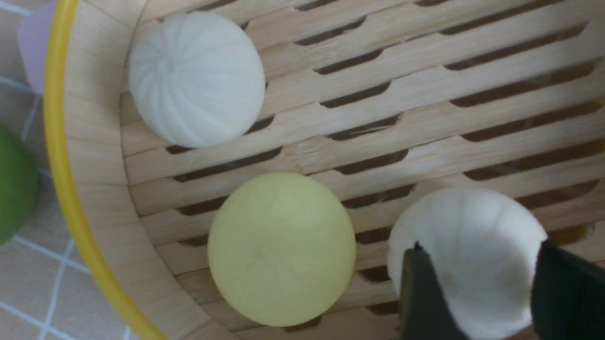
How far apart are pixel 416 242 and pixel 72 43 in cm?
14.9

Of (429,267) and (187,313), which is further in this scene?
(187,313)

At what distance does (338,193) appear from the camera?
0.572 feet

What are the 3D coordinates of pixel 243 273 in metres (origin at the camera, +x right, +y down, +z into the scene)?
(-0.025, 0.034, 0.154)

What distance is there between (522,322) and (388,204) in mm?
61

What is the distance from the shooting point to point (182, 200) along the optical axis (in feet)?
0.628

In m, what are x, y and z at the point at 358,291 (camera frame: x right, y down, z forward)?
(0.019, 0.045, 0.172)

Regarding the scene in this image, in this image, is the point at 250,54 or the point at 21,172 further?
the point at 21,172

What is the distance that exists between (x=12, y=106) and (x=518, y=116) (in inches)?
11.18

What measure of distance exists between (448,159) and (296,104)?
0.216ft

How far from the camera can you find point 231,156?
18.6cm

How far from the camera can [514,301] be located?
4.89 inches

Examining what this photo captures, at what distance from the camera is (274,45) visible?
18.6 centimetres

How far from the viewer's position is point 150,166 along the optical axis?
0.637 feet

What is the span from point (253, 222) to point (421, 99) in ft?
0.263

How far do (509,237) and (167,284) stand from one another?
0.136m

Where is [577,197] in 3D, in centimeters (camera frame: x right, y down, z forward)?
(9.3, 0.7, 15.0)

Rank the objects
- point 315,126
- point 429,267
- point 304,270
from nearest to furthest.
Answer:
point 429,267
point 304,270
point 315,126

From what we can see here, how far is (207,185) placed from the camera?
0.617 feet

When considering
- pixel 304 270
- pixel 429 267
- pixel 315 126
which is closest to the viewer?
pixel 429 267

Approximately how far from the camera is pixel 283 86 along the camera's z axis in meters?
0.184

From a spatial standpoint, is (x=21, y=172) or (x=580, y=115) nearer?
(x=580, y=115)

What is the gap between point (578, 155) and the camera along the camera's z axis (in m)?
0.150
